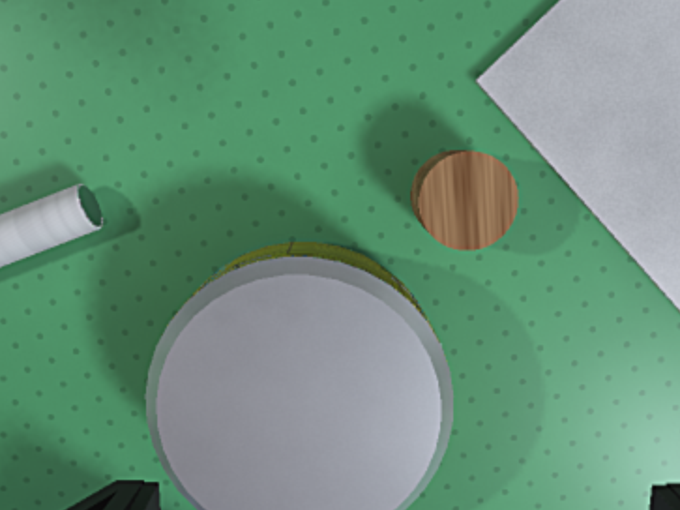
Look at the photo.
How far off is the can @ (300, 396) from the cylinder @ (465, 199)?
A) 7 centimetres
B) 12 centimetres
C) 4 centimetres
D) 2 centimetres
A)
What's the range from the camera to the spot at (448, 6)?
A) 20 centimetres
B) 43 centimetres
A)
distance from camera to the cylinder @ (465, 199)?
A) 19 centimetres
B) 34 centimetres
A)
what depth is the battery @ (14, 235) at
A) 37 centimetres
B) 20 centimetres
B)
